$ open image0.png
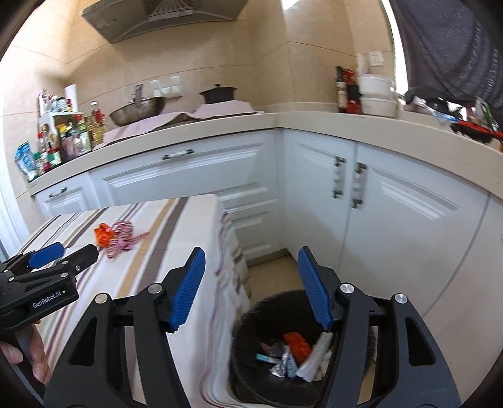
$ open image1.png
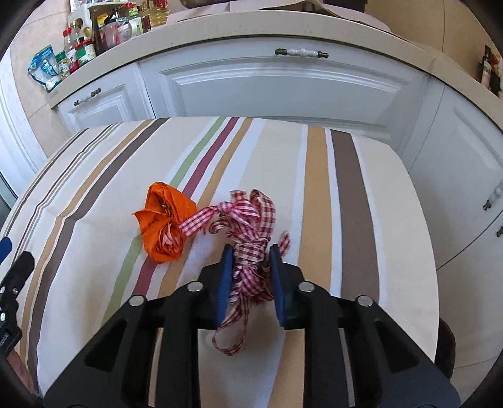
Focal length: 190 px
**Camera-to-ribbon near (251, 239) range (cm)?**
11.6 centimeters

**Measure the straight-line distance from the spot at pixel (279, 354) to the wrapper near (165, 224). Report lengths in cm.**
10.8 centimeters

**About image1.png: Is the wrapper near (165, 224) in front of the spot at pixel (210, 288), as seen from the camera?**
no

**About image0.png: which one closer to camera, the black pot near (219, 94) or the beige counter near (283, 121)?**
the beige counter

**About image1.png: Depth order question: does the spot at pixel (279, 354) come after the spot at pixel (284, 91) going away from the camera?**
no

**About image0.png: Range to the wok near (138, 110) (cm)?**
69.0 centimeters

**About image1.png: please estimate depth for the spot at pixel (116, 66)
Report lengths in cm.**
30.4 centimeters

